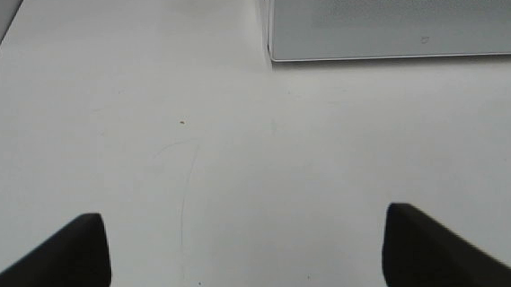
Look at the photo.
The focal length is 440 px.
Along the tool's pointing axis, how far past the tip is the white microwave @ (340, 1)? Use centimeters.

Something like 38.6 centimeters.

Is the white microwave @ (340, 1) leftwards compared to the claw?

No.

